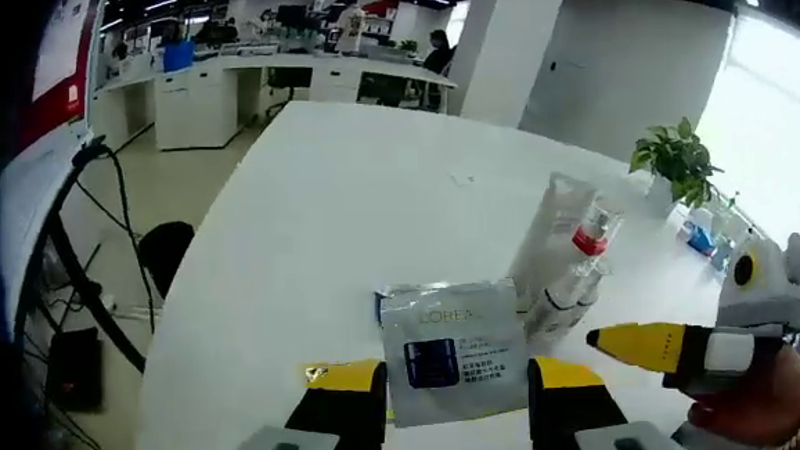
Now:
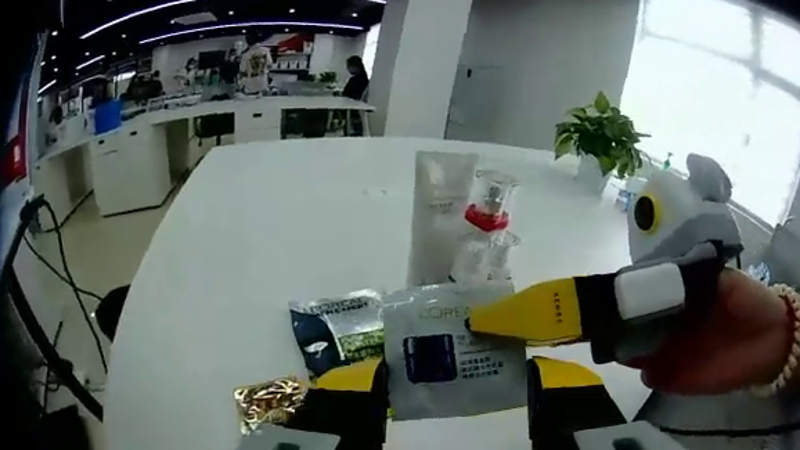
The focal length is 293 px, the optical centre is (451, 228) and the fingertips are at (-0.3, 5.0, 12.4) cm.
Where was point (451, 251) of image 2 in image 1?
[554, 268]
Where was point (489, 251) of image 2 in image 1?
[587, 275]
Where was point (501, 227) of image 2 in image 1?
[599, 253]
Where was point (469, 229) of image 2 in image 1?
[574, 250]
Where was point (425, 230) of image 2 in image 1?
[537, 246]
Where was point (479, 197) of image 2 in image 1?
[587, 220]
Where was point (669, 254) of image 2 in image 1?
[749, 320]
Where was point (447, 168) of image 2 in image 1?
[573, 192]
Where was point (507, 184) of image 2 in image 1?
[614, 214]
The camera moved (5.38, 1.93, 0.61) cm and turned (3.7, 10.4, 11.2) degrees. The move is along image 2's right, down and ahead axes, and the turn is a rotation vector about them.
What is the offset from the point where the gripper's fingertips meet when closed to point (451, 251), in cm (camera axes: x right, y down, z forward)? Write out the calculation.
In image 1: (554, 268)
Lens distortion: too large to triangulate
Estimated depth ≈ 25.9 cm
Right of the camera = (x - centre x) × depth / focal length = (451 - 451) × 25.9 / 293 = 0.0 cm
Down from the camera = (y - centre y) × depth / focal length = (251 - 228) × 25.9 / 293 = 2.0 cm
Offset = (right, down, depth) - fingertips = (0.0, 2.0, 25.9) - (-0.3, 5.0, 12.4) = (0.3, -3.0, 13.5) cm
Is that point where the fingertips would close? no
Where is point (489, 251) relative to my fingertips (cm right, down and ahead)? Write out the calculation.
In image 1: (587, 275)
Lens distortion: too large to triangulate
Estimated depth ≈ 24.3 cm
Right of the camera = (x - centre x) × depth / focal length = (489 - 451) × 24.3 / 293 = 3.2 cm
Down from the camera = (y - centre y) × depth / focal length = (251 - 228) × 24.3 / 293 = 1.9 cm
Offset = (right, down, depth) - fingertips = (3.2, 1.9, 24.3) - (-0.3, 5.0, 12.4) = (3.5, -3.1, 11.9) cm
Is that point where the fingertips would close? no
